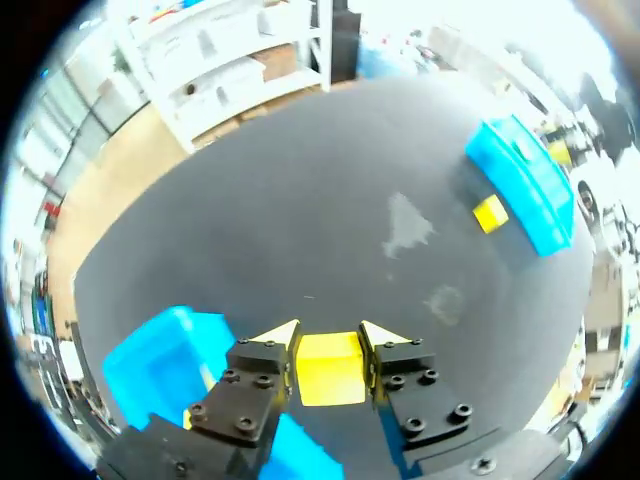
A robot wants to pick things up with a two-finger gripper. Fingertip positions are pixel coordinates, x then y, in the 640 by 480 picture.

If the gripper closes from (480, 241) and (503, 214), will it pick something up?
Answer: Yes

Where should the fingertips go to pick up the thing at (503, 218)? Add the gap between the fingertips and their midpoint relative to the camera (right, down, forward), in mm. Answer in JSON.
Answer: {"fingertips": [[479, 200], [497, 232]], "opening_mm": 49, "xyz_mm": [212, -37, 221]}

